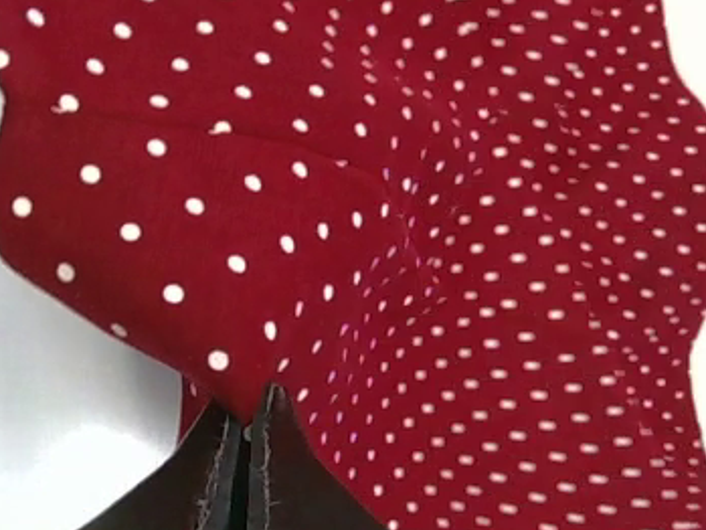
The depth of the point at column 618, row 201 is 34 cm.
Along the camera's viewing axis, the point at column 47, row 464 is 26 cm out.
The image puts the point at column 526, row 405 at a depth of 31 cm.
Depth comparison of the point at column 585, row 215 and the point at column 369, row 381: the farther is the point at column 585, row 215.
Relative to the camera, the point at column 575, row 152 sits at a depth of 33 cm.
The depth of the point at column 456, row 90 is 31 cm.
